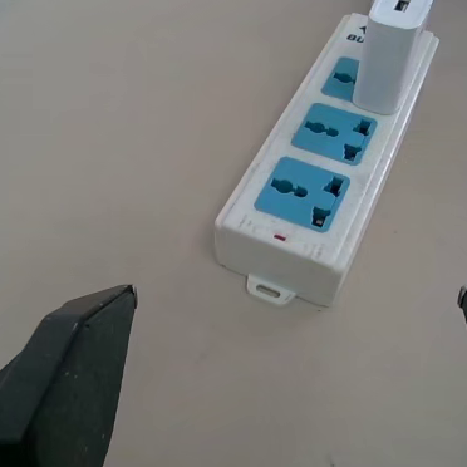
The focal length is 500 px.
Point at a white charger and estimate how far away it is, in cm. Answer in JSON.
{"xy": [392, 47], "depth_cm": 20.7}
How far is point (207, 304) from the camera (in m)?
0.22
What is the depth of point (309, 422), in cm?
18.9
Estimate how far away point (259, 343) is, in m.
0.21
